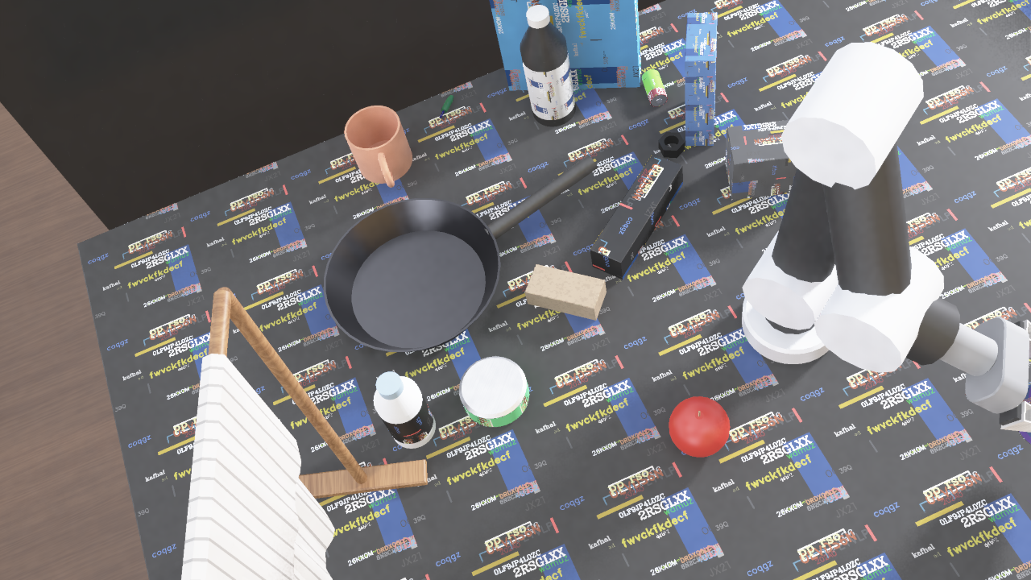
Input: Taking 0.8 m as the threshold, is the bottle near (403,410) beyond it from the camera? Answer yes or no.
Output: yes
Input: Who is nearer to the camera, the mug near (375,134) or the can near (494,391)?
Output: can
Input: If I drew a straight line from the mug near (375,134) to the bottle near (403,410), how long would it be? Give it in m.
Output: 0.50
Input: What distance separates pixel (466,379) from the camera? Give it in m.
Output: 1.31
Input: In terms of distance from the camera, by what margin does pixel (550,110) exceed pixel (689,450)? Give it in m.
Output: 0.29
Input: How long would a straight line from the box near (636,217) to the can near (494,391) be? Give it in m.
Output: 0.30
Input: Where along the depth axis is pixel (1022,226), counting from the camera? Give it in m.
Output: 1.34
